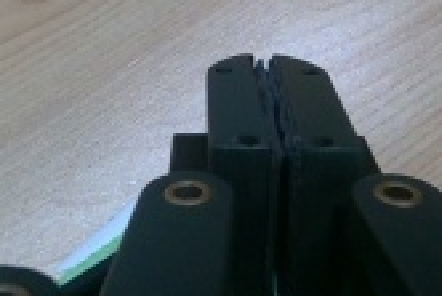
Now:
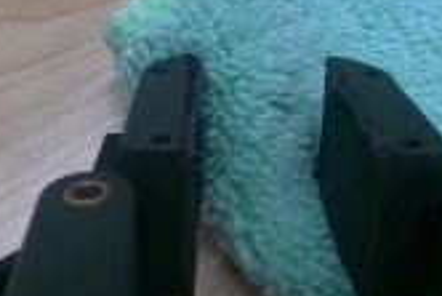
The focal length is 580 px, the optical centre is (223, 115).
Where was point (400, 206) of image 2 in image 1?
on the gripper
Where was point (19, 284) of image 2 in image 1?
on the gripper
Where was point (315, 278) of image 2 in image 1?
out of view
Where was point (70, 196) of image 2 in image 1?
on the gripper
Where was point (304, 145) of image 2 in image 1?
out of view
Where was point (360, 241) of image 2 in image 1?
on the gripper
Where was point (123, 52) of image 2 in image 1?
out of view
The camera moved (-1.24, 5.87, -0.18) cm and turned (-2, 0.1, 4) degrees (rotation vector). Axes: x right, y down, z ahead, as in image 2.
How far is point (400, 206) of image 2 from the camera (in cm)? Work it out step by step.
In image 1: it moves with the camera, so can't triangulate
Depth by eye ≈ 7.6 cm
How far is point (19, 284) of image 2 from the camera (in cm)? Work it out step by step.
In image 1: it moves with the camera, so can't triangulate
Depth by eye ≈ 5.9 cm
